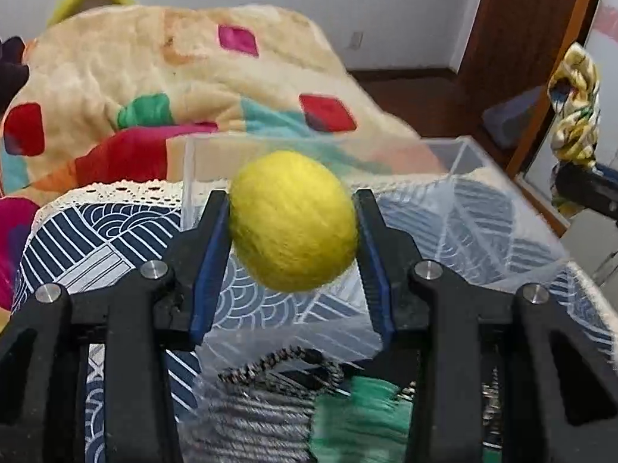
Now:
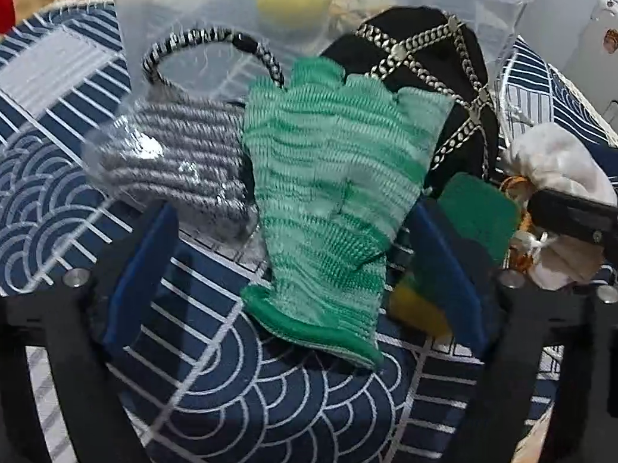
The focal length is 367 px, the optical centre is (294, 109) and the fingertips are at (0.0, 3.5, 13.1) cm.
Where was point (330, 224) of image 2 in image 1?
out of view
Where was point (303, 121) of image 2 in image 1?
[365, 439]
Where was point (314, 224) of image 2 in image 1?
out of view
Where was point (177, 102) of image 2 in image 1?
[250, 401]
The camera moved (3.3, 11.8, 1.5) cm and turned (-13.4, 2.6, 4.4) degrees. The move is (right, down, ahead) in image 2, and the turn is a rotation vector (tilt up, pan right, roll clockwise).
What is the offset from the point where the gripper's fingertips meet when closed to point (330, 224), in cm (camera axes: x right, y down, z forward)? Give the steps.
Match in image 1: out of view, so can't triangulate
Depth ≈ 11.2 cm
Right of the camera ≈ 1.1 cm
Down from the camera ≈ 3.7 cm
From the fingertips = (right, down, depth) − fingertips = (1.1, 3.7, 11.2) − (0.0, 3.5, 13.1) = (1.1, 0.2, -1.9) cm
Between the fingers? yes
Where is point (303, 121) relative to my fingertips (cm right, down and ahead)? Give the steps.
Match in image 1: (365, 439)
Lens distortion: too large to triangulate
Depth ≈ 13.5 cm
Right of the camera = (x − centre x) × depth ÷ focal length = (303 − 294) × 13.5 ÷ 367 = 0.3 cm
Down from the camera = (y − centre y) × depth ÷ focal length = (121 − 109) × 13.5 ÷ 367 = 0.4 cm
From the fingertips = (right, down, depth) − fingertips = (0.3, 0.4, 13.5) − (0.0, 3.5, 13.1) = (0.3, -3.1, 0.4) cm
Between the fingers? no
